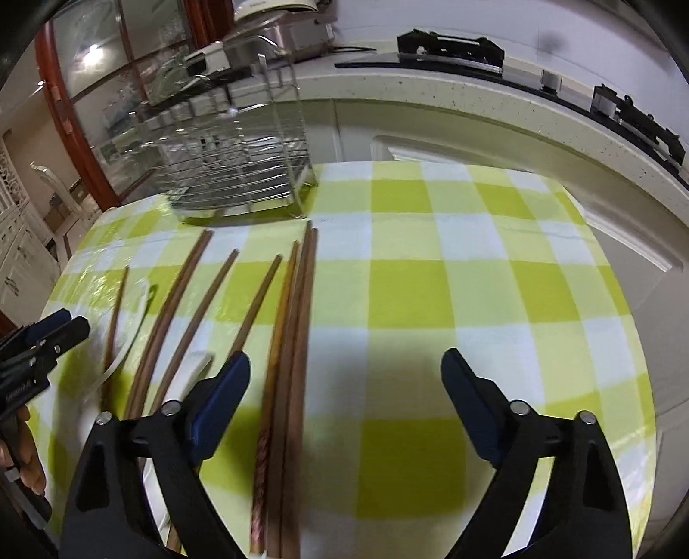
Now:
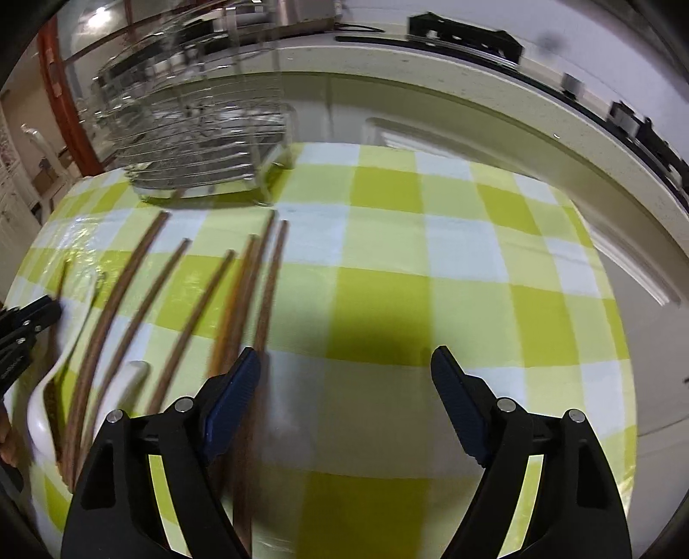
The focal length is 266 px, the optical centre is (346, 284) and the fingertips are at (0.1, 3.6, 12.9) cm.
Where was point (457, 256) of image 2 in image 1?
[464, 243]
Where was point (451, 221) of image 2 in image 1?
[456, 216]
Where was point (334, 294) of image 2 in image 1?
[367, 282]
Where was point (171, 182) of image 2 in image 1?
[214, 203]
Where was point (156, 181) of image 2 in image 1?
[200, 203]
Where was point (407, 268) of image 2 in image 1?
[423, 255]
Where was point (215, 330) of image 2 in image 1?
[273, 318]
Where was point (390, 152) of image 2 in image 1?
[398, 164]
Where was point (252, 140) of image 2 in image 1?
[287, 163]
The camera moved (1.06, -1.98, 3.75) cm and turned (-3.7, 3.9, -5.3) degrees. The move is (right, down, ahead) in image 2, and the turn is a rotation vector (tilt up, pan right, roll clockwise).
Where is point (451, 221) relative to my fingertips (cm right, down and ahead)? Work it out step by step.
In image 1: (456, 216)
Lens distortion: too large to triangulate
Depth by eye ≈ 18.3 cm
Right of the camera ≈ 7.8 cm
Down from the camera ≈ -4.7 cm
Offset = (right, down, depth) - fingertips = (7.8, -4.7, 18.3) - (0.1, 3.6, 12.9) = (7.7, -8.3, 5.4) cm
Is that point where the fingertips would close? no
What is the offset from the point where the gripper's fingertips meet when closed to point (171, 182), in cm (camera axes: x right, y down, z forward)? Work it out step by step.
In image 1: (214, 203)
Lens distortion: too large to triangulate
Depth by eye ≈ 16.8 cm
Right of the camera ≈ -14.1 cm
Down from the camera ≈ -8.1 cm
Offset = (right, down, depth) - fingertips = (-14.1, -8.1, 16.8) - (0.1, 3.6, 12.9) = (-14.2, -11.7, 3.9) cm
Is that point where the fingertips would close? no
